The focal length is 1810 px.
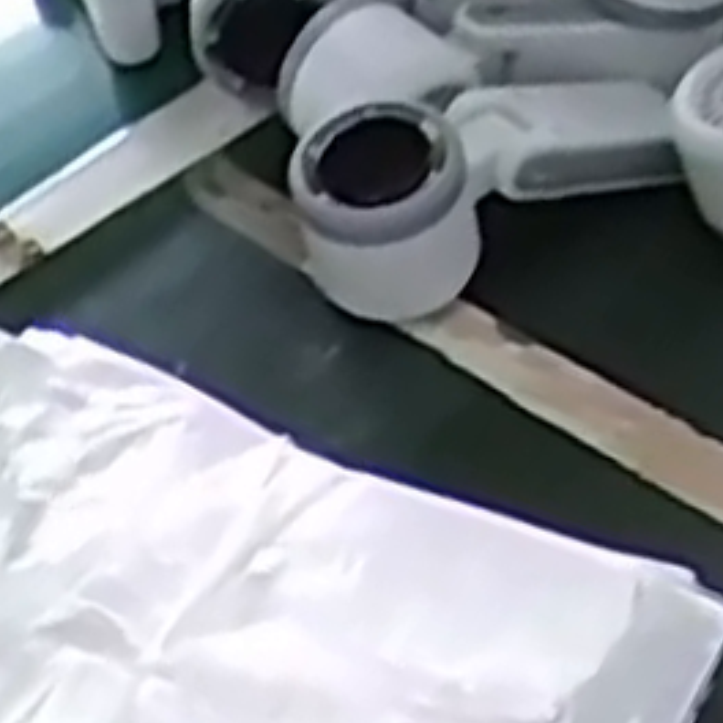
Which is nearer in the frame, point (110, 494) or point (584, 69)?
point (110, 494)

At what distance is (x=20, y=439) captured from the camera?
1.706 feet

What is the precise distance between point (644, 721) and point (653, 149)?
261 mm

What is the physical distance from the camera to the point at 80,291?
0.642m

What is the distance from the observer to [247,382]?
0.620 m

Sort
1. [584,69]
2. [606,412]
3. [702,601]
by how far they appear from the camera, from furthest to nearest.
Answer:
1. [584,69]
2. [606,412]
3. [702,601]

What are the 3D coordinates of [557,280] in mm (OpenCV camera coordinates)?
(69, -28, 640)

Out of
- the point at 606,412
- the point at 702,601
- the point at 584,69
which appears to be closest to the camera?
the point at 702,601

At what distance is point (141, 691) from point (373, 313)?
21.9cm

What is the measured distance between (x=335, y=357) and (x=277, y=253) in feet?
0.188

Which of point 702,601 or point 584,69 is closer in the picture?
point 702,601

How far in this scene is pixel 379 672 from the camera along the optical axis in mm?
447

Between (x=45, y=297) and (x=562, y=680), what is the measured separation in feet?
0.873

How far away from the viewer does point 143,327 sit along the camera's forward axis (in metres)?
0.631

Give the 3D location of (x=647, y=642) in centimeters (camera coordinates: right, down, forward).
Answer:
(7.6, 7.4, 47.4)

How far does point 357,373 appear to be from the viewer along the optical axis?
0.621m

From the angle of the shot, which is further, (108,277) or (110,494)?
(108,277)

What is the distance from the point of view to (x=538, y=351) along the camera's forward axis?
2.043ft

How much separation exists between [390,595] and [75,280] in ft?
0.727

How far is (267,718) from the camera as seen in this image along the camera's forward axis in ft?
1.459

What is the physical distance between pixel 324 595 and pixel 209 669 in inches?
1.61

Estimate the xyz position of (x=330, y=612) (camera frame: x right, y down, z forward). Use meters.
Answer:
(-0.008, 0.065, 0.469)

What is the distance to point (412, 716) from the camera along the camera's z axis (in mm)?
442
